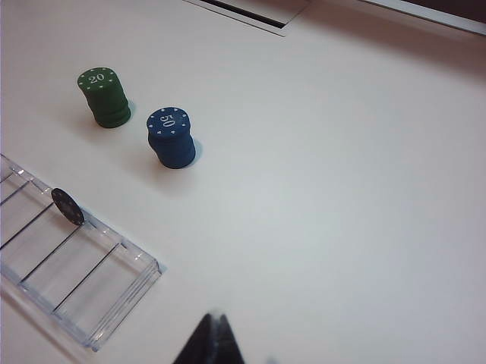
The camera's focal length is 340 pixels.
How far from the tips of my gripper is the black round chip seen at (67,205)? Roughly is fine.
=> Around 25 cm to the black round chip seen at (67,205).
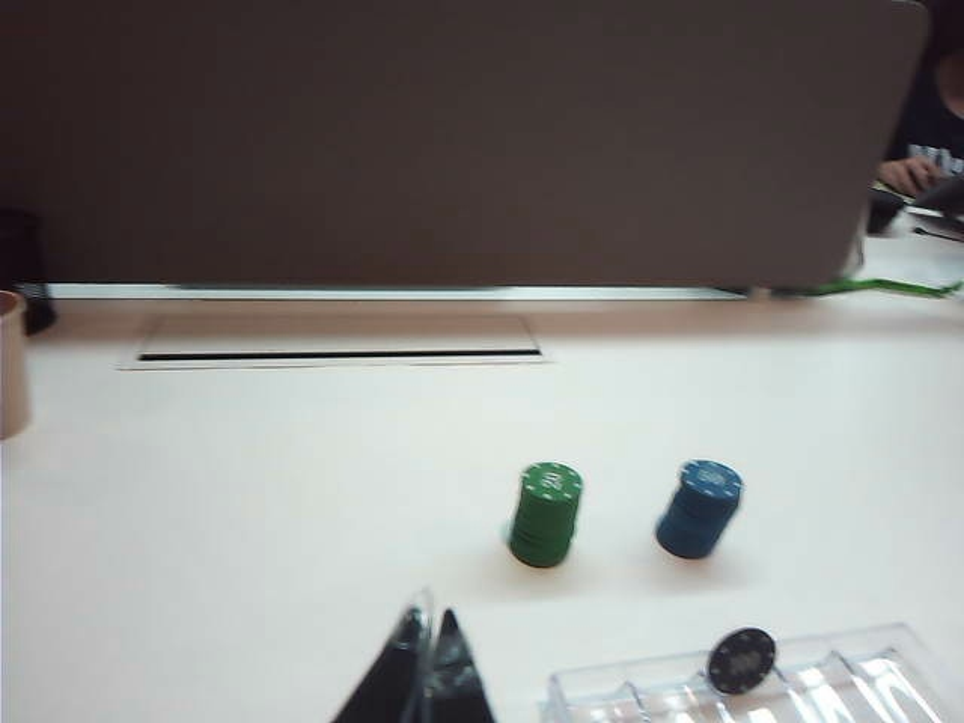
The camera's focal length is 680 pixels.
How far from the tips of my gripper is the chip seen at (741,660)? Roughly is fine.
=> Around 30 cm to the chip seen at (741,660).
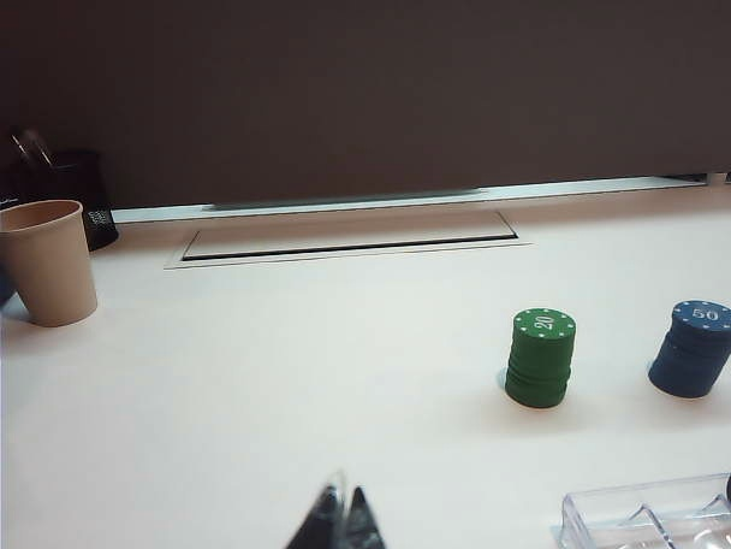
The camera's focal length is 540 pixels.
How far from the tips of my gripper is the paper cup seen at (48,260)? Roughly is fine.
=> Around 44 cm to the paper cup seen at (48,260).
